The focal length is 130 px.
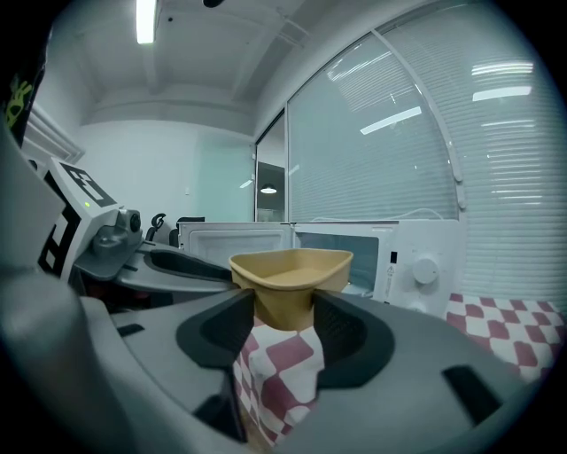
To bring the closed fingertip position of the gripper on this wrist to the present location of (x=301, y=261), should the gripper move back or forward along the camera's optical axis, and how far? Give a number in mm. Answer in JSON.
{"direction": "forward", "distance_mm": 112}

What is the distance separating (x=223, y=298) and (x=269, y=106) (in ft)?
7.308

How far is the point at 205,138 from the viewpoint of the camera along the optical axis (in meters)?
1.572

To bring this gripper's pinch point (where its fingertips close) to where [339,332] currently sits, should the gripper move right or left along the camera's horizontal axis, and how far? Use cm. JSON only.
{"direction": "right", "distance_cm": 4.5}

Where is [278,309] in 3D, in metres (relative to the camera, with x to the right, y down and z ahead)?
(-0.002, 0.072, 0.105)

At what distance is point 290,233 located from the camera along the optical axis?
18.32 inches

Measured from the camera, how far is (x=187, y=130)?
1431 millimetres

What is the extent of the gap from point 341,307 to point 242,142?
2.330 meters

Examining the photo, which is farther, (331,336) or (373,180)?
(373,180)

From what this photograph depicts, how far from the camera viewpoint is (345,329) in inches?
2.56

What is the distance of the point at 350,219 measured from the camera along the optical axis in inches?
26.64

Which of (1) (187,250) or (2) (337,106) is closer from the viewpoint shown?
(1) (187,250)

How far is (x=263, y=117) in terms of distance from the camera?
1.650m

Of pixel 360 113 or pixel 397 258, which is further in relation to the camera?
pixel 360 113

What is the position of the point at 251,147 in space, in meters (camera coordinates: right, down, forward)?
(-0.480, -1.252, 1.915)

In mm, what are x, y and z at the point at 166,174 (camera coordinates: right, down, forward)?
(-1484, -673, 1337)

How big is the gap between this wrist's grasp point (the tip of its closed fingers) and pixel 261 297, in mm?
13

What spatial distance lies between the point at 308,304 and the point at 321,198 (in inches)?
32.35

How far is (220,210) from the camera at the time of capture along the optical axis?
1.686 metres

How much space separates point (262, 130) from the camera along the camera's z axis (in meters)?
1.704

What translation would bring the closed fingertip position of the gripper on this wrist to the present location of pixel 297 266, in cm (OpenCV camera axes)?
(3.4, 1.5, 11.4)

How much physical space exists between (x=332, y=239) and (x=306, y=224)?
0.828 feet

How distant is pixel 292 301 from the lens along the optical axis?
0.339 ft

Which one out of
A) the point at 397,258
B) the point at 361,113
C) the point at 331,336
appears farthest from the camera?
the point at 361,113

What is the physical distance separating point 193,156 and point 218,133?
0.531 m

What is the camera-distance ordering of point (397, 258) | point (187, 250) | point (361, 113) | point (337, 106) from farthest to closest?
point (337, 106) > point (361, 113) > point (187, 250) > point (397, 258)

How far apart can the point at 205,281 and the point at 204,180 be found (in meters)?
1.881
